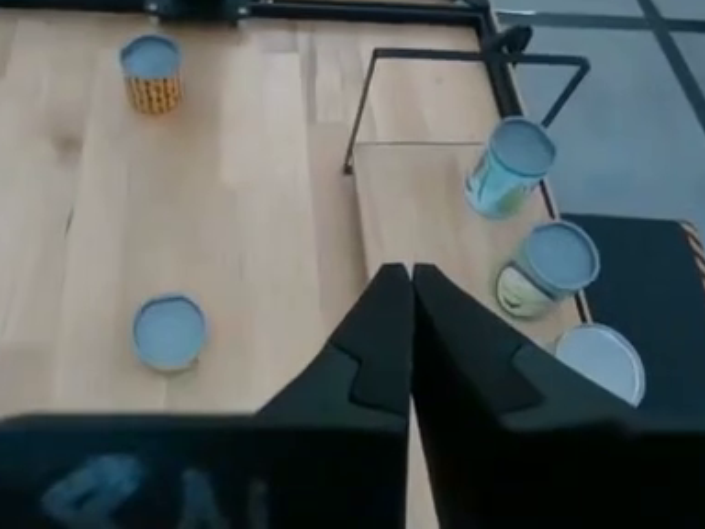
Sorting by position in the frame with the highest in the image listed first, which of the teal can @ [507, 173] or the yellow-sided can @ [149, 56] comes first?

The yellow-sided can

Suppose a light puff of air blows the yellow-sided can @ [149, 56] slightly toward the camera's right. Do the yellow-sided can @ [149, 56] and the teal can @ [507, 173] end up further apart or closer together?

Closer together

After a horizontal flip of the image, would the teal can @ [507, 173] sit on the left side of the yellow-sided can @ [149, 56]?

Yes

